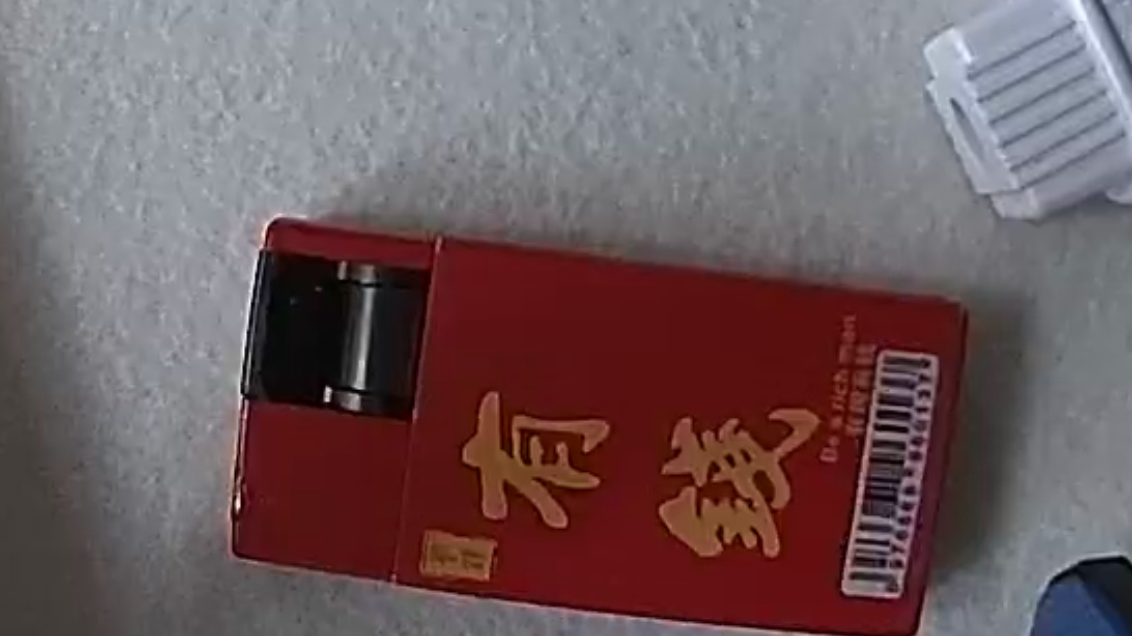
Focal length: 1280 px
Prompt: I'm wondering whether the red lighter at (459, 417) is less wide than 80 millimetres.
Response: yes

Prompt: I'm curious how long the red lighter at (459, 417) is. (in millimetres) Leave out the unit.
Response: 67

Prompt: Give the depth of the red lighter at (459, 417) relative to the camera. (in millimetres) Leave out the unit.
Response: 117

